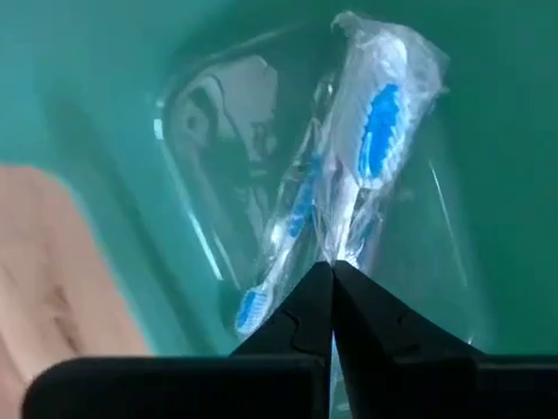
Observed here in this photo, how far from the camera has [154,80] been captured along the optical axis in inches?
8.01

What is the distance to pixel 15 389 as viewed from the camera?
0.25 metres

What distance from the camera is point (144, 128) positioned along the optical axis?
211 millimetres

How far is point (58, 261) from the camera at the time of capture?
228 mm

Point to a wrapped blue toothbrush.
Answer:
[369,139]

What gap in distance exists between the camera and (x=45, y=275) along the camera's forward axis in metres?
0.23

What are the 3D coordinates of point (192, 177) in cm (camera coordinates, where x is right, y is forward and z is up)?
(-4.9, 21.7, 1.8)

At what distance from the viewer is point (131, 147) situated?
212 mm

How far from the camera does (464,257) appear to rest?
21.5cm

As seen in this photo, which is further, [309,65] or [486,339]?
[486,339]

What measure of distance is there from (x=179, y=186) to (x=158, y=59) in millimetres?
68

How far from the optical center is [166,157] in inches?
8.49

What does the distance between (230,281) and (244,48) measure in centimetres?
13.0

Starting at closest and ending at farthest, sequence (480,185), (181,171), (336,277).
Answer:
(336,277) → (480,185) → (181,171)

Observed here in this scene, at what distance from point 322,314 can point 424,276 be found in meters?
0.17

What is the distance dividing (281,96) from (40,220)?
0.16 meters

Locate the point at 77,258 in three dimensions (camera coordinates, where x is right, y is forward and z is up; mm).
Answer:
(-118, 228, -29)

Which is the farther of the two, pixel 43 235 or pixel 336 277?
pixel 43 235
